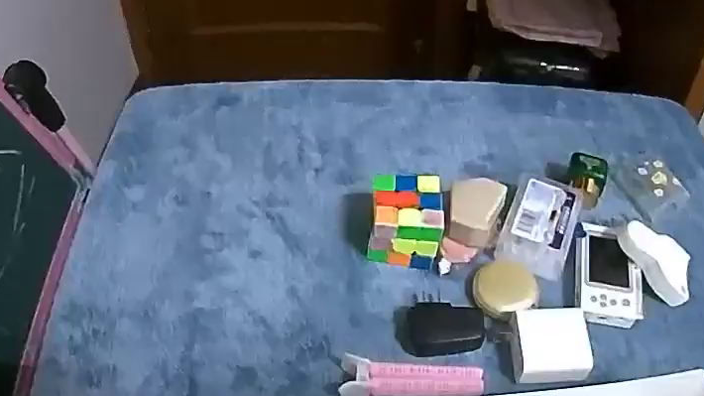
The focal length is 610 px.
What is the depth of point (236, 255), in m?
0.511
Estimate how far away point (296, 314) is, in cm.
47.7
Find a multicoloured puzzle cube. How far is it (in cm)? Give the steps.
Position in the image: (406, 200)
Edge pixels: (403, 265), (411, 174)
Apparent size = sqrt((411 - 403)**2 + (265 - 174)**2) = 91 px
True size ~ 7.4 cm
Depth = focal length * true size / apparent size = 610 * 7.4 / 91 = 49.6 cm
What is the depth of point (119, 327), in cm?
47.3
